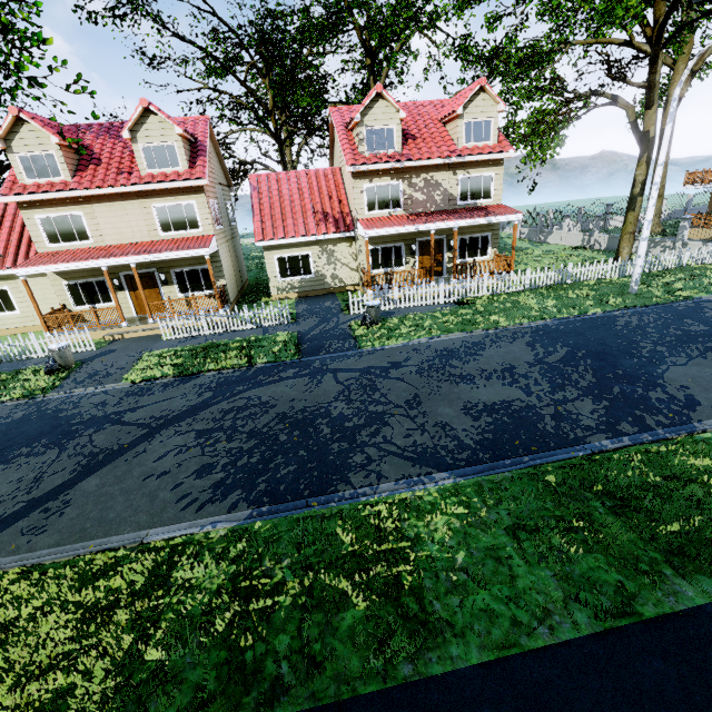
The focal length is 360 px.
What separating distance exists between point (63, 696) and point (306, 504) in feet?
11.9

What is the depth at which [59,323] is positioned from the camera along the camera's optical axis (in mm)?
16250

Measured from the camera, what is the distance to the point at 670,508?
545cm

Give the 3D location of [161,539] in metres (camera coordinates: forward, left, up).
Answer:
(6.03, 3.29, -3.10)

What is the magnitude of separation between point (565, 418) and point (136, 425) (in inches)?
423

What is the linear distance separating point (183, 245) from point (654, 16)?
24.3 metres

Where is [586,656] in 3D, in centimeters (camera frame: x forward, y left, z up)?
(392, -254, -331)

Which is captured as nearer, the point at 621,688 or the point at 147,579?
the point at 621,688

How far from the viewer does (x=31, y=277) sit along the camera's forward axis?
17.7m

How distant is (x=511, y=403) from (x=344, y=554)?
221 inches

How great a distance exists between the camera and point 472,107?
17.3m

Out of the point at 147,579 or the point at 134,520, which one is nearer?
the point at 147,579

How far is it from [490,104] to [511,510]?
63.0 ft

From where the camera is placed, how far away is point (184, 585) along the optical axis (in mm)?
5195

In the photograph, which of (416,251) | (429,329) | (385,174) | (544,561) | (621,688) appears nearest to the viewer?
(621,688)

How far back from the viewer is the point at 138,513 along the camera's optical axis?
6.64 m

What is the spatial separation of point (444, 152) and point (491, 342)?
1080cm

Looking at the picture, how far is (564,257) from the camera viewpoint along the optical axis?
24.0m

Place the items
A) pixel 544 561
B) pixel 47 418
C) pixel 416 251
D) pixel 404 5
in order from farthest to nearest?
pixel 404 5, pixel 416 251, pixel 47 418, pixel 544 561

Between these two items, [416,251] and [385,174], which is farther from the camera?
[416,251]

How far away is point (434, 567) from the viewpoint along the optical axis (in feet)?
16.5

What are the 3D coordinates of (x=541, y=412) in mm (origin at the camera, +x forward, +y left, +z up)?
(8406, -4374, -1327)

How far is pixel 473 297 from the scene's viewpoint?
1719cm
